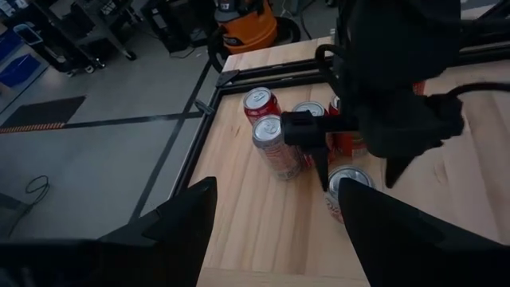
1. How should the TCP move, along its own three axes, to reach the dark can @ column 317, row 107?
Right by 8.7cm; down by 2.8cm; forward by 31.5cm
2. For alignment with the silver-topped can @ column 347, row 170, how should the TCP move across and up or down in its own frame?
Right by 11.2cm; down by 9.5cm
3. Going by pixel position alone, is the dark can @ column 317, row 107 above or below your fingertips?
Above
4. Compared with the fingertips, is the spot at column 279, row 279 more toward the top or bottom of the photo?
Bottom
